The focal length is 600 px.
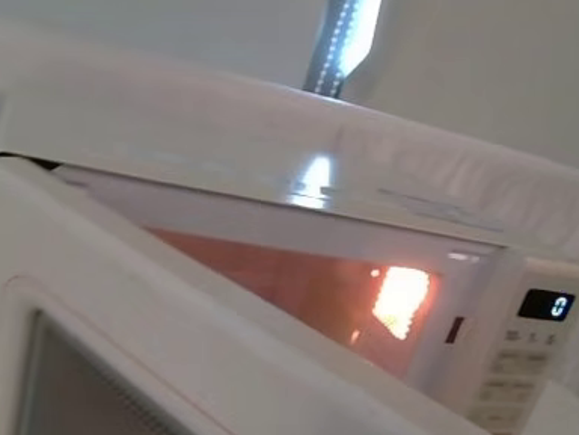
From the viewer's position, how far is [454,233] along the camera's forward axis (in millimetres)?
427

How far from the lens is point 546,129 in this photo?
110.9 cm

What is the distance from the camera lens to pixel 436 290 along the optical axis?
42.2cm

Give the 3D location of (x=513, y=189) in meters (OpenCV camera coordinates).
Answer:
(0.326, -0.040, 0.886)

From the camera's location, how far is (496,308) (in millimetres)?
435

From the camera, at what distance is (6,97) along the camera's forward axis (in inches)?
21.92

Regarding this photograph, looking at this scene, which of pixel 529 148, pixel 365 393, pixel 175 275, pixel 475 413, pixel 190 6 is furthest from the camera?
pixel 529 148

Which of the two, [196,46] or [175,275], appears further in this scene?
[196,46]

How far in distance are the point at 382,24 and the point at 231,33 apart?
0.24 meters

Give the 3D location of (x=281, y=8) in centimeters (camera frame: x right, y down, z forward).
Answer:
(-1.2, -30.0, 88.8)

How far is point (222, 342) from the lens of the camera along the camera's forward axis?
0.627 ft

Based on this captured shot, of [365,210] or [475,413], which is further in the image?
[475,413]

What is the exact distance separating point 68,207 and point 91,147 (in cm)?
11.5

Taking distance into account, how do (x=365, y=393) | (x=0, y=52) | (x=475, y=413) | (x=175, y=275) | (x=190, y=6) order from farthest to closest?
(x=190, y=6) > (x=0, y=52) > (x=475, y=413) > (x=175, y=275) > (x=365, y=393)

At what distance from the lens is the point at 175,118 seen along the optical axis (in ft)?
2.05

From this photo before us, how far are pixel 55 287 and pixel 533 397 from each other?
0.40 metres

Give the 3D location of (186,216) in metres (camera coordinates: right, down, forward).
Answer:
(-0.056, 0.000, 0.327)

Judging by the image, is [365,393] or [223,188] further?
[223,188]

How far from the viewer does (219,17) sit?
0.85 meters

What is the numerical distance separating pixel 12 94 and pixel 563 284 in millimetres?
504

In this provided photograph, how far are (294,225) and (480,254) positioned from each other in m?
0.16

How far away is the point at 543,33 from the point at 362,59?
33.3cm

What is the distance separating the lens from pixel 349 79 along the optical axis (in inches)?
37.45
